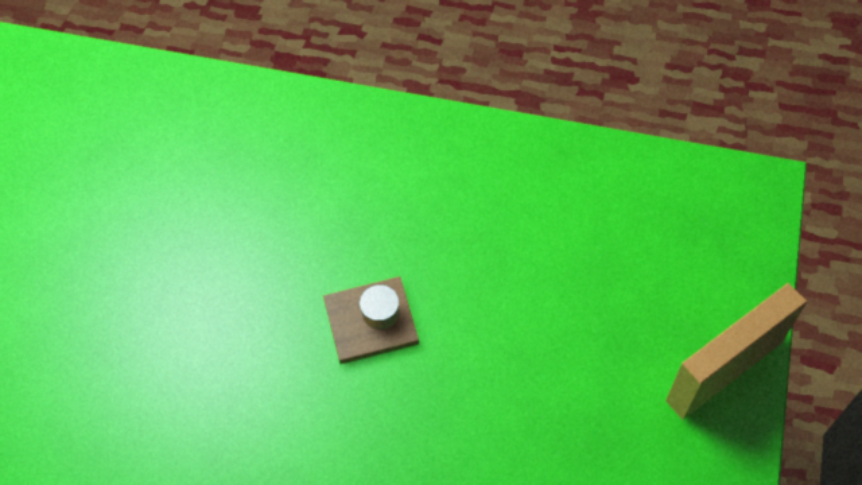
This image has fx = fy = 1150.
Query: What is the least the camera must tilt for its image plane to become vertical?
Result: 61 deg
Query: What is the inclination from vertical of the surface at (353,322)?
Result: 90 deg
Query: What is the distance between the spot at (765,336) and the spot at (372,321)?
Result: 29 cm
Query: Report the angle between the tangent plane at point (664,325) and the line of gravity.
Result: 90 deg
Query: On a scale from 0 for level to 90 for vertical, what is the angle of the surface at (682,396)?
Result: 90 deg
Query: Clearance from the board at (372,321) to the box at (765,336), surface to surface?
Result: 20 cm
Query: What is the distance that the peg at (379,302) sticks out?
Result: 2 cm
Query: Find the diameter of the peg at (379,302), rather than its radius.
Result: 3 cm
